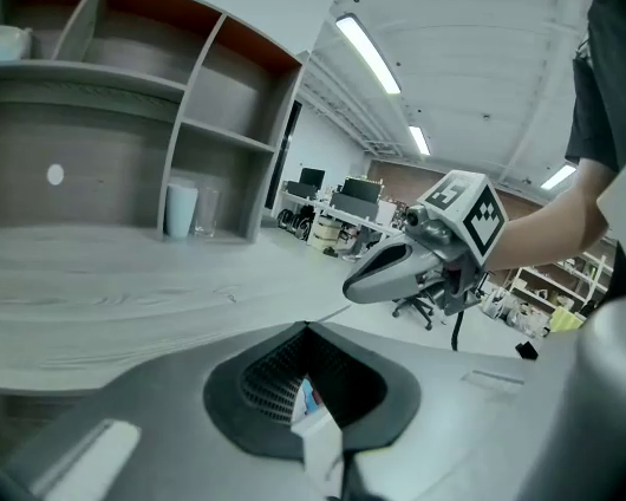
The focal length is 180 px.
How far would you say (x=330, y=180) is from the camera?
443.7 centimetres

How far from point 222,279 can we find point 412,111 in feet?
12.525

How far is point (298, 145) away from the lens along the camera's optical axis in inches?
135.95

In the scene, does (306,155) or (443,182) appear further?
(306,155)

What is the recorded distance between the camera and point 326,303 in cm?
34.7

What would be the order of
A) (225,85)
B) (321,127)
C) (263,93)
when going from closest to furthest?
(225,85) < (263,93) < (321,127)

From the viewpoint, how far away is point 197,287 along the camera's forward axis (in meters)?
0.260

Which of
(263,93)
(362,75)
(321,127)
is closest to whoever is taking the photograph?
(263,93)

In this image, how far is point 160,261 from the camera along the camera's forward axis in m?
0.276

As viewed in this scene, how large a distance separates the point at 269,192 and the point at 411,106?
10.379ft

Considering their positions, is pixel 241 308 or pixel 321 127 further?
pixel 321 127

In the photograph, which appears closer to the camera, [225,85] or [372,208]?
[225,85]

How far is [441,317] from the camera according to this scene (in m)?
1.937

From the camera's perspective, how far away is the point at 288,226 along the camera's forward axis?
3.603 meters

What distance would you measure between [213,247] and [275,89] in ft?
1.708

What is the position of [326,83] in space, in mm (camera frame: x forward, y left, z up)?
(2177, -246, 2688)

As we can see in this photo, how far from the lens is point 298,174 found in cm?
375.8

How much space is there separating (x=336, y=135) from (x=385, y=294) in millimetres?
4807

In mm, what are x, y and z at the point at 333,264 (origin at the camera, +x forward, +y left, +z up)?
(2631, -305, -202)

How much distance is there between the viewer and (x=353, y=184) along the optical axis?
257.6 cm

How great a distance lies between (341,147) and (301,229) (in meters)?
2.663

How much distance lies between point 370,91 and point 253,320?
3614mm

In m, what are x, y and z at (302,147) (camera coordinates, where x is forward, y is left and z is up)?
(3.540, 0.211, 2.275)
